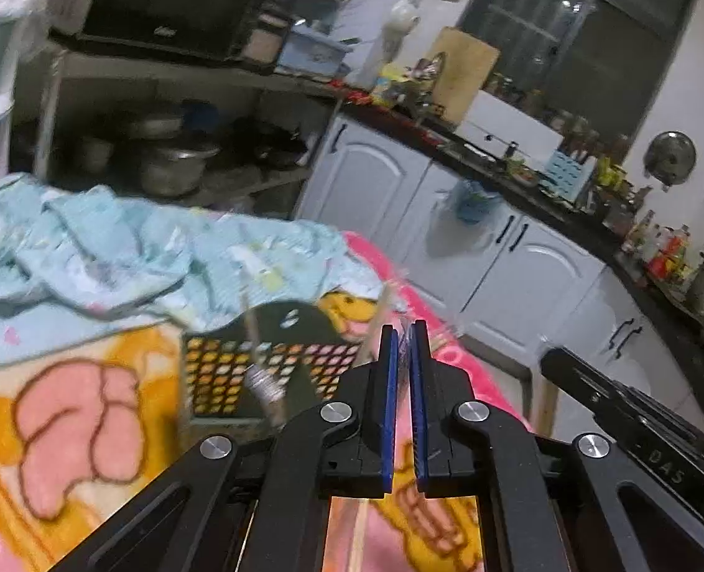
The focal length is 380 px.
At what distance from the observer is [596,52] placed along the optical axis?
1.458 m

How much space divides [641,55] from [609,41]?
204mm

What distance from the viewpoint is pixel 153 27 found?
1.674ft

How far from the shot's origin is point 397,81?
1694 millimetres

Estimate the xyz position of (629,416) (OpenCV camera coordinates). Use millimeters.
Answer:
(126, 65, 137)

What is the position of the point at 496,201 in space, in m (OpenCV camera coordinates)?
(0.523, -0.303, 1.299)

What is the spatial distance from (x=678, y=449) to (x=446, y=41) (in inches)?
79.28

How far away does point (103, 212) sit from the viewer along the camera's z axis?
0.440 m

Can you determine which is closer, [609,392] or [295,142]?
[609,392]

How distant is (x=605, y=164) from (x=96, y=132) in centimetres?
204.6

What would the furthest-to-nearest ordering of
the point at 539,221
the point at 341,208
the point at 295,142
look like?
the point at 341,208 > the point at 295,142 > the point at 539,221

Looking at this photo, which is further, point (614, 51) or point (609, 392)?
point (614, 51)

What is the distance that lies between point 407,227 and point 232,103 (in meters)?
0.877

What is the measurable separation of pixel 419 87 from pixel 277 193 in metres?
0.823

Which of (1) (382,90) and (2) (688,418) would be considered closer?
(2) (688,418)

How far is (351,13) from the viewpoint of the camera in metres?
1.464

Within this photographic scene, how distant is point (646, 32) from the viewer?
1269mm

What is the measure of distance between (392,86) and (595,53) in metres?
1.151

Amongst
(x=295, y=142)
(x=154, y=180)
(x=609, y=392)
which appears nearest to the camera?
(x=609, y=392)

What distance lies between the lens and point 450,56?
5.354 feet

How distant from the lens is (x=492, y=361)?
1634mm

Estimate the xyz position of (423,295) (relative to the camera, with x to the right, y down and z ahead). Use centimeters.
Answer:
(30.1, 4.0, 161.5)

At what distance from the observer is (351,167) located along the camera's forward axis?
4.925ft
